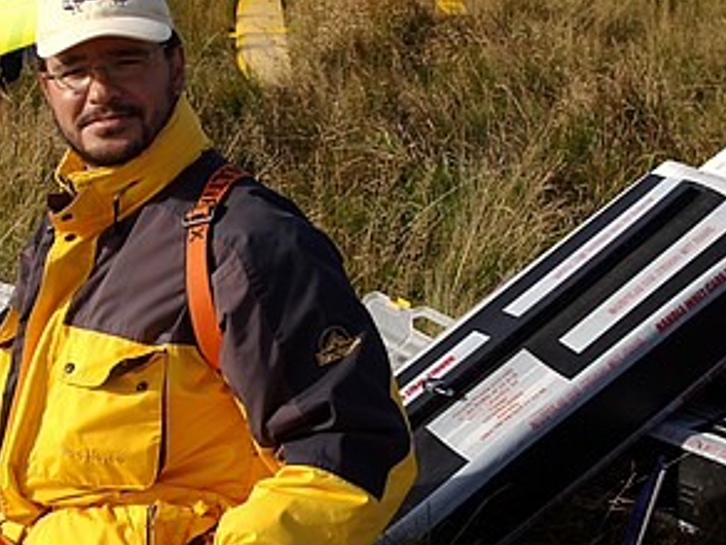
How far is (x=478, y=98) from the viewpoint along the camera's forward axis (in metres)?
5.35

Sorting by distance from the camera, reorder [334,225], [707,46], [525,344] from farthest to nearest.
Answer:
[707,46] → [334,225] → [525,344]

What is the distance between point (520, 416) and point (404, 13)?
4.08 metres

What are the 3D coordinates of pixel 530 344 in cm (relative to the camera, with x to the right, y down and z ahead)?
(42, 18, 283)

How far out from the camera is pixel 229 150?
15.6 feet

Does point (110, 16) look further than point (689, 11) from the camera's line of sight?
No

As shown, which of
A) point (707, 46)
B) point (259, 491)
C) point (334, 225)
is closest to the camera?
point (259, 491)

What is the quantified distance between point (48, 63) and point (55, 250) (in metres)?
0.35

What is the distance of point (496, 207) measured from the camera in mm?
4072

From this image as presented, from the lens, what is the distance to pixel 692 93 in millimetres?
5572

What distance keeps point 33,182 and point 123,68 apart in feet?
8.77

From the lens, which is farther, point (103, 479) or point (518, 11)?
point (518, 11)

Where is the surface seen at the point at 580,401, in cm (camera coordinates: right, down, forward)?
(49, 30, 259)

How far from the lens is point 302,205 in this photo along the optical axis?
14.2 feet

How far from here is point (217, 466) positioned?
6.38 ft

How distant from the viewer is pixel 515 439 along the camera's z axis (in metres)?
2.54

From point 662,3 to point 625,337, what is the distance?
4752 millimetres

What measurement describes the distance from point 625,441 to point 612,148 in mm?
2466

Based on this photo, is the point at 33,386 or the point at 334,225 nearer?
the point at 33,386

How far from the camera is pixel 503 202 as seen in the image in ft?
13.7

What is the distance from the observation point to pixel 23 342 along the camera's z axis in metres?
2.02

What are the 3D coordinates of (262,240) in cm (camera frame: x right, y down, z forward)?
(-17, -5, 178)

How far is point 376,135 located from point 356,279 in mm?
1199
